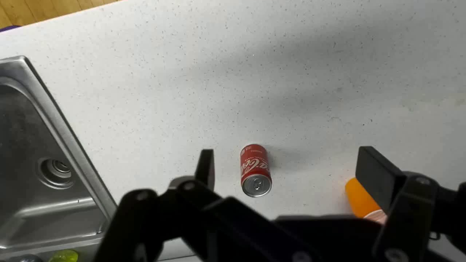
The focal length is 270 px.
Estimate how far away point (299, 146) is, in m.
0.56
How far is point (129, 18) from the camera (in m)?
0.44
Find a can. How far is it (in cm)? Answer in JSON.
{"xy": [255, 169], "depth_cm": 47.8}
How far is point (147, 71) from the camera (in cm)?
48.3
